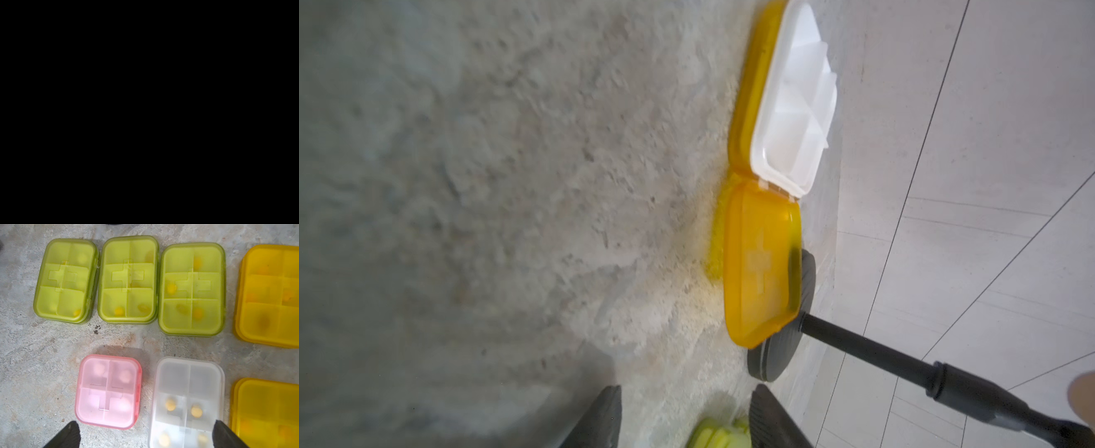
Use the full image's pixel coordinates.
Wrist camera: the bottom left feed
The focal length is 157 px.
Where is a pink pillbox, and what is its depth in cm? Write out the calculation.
Location: (107, 391)
Edge pixels: (76, 388), (140, 395)
Apparent size = sqrt((140 - 76)^2 + (395 - 388)^2) = 64 px
Actual size: about 7.0 cm
Depth = focal length * actual size / apparent size = 157 * 7.0 / 64 = 17.2 cm
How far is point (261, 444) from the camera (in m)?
0.147
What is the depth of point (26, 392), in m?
0.205
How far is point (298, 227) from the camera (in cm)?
18.8
